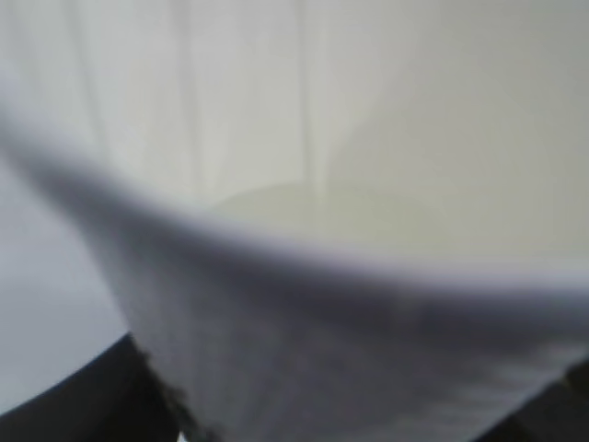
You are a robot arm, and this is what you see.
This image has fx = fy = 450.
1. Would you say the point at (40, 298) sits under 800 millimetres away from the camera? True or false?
True.
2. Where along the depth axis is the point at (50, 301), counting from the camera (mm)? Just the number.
343
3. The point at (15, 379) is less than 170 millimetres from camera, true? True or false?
False.
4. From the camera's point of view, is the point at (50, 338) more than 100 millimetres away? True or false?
True.
